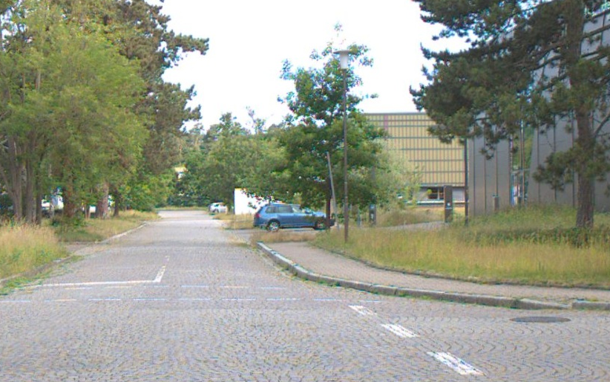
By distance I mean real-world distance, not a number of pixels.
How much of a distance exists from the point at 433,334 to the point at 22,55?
3830 cm

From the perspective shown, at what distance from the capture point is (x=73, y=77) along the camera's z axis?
4740 centimetres

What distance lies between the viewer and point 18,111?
46.0 meters

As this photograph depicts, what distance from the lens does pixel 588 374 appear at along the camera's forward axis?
10586 millimetres

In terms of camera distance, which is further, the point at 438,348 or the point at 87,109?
the point at 87,109

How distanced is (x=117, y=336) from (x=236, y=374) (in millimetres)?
3212

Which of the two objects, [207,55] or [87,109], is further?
[207,55]

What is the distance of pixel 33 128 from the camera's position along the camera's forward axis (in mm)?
47101

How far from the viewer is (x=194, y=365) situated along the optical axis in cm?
1098

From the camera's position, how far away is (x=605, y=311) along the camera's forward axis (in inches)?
698

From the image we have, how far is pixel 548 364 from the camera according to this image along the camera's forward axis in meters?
11.1

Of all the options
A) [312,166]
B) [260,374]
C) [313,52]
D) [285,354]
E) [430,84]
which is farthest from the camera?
[313,52]

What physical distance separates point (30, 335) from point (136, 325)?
1.64 meters

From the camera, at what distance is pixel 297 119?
47267 millimetres

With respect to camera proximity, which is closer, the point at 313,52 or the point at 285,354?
the point at 285,354

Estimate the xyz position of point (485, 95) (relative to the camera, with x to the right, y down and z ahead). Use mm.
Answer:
(4900, -2484, 33536)

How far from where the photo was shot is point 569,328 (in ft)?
47.5

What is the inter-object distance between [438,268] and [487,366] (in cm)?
1335

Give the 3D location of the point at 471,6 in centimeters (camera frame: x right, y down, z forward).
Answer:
(463, -494, 3443)

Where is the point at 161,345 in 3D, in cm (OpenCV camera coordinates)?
(-149, 154, 1238)

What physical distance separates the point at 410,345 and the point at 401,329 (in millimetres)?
1723

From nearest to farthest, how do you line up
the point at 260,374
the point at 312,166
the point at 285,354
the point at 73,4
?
the point at 260,374 < the point at 285,354 < the point at 312,166 < the point at 73,4

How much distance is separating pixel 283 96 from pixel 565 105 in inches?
707
